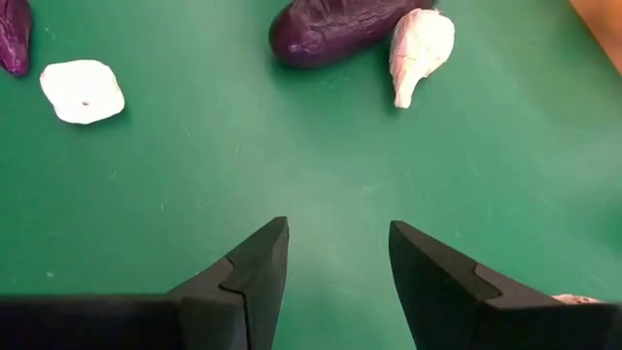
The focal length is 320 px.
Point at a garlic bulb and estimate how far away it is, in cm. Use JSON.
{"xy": [422, 44], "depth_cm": 19.6}
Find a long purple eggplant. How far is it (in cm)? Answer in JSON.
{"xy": [323, 29], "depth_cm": 18.5}
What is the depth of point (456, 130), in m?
0.21
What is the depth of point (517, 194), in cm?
20.3
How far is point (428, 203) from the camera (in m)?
0.19
